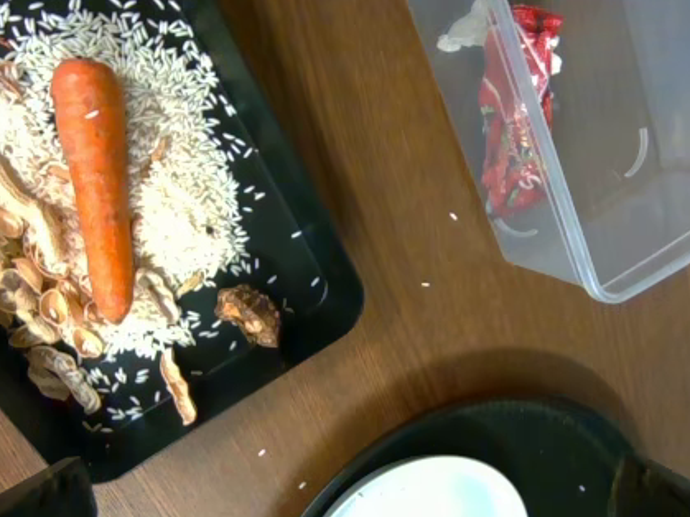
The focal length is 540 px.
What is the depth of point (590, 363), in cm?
43.0
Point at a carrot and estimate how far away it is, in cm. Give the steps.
Position in the image: (86, 88)
Opposite edges: (81, 60), (126, 313)
Size in pixels = sqrt((126 - 81)^2 + (313 - 60)^2) = 257 px
Actual size ≈ 12.5 cm
Distance = focal length * actual size / size in pixels = 540 * 12.5 / 257 = 26.3 cm
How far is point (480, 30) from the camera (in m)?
0.27
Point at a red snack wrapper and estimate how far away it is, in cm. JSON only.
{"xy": [511, 178], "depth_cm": 31.5}
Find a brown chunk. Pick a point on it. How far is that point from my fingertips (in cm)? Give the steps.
Where the fingertips would meet: pixel (351, 485), depth ≈ 9.5 cm
Brown chunk: pixel (247, 310), depth ≈ 30.7 cm
Forward = object depth - fingertip depth = 30.7 - 9.5 = 21.2 cm
Right of the fingertips ≈ -6.2 cm
Down from the fingertips ≈ -2.5 cm
Straight-line distance = sqrt(forward^2 + right^2 + down^2) = sqrt(21.2^2 + (-6.2)^2 + (-2.5)^2) = 22.2 cm
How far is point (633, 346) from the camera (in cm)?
44.3
